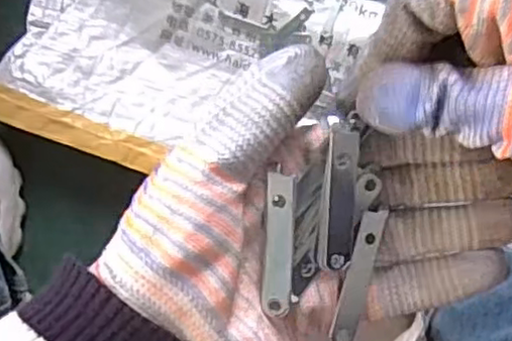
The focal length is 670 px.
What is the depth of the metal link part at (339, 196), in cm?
22.6
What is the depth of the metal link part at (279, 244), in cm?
23.1
